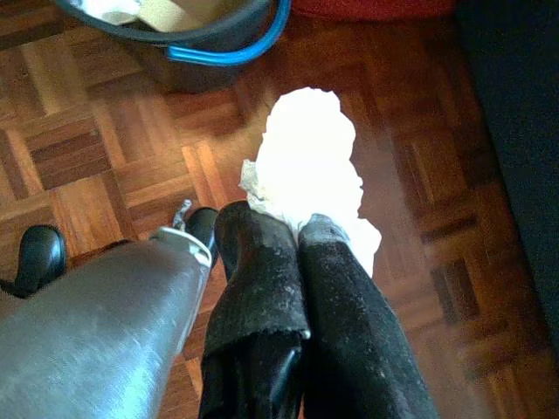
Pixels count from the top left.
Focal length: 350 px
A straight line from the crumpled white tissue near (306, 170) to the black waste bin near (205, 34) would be 0.33 m long.
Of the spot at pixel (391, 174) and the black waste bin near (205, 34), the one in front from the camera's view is the black waste bin near (205, 34).
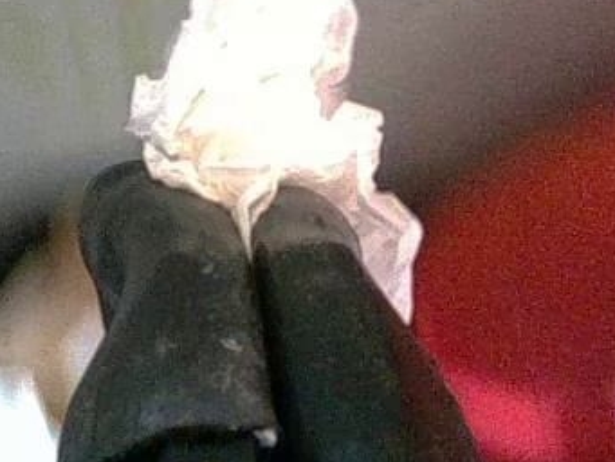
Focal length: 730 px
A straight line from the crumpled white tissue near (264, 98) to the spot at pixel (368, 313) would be 0.04 m long.
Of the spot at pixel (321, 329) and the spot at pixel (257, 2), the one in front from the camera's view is the spot at pixel (321, 329).
